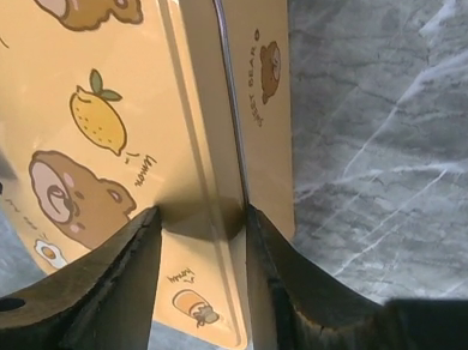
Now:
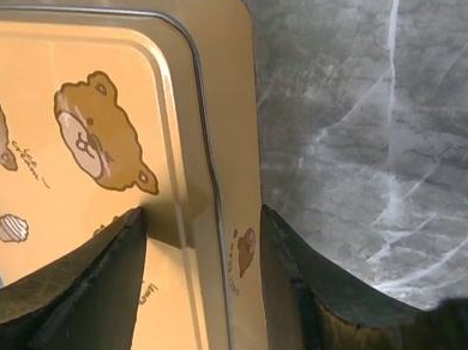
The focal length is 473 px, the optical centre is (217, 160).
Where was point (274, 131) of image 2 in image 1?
out of view
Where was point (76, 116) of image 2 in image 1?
moved
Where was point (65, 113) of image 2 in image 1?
moved
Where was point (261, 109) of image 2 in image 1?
out of view
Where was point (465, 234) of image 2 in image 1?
out of view
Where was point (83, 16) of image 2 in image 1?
out of view
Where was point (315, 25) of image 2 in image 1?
out of view
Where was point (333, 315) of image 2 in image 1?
on the gripper
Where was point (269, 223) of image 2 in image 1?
on the gripper
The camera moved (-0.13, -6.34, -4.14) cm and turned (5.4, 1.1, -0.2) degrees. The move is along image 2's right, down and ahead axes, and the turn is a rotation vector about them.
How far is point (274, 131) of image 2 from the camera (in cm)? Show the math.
Same point in image 1: out of view, so can't triangulate
Estimated depth: about 17.4 cm
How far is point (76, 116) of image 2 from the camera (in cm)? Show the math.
Same point in image 1: it moved, so can't triangulate
Estimated depth: about 14.2 cm
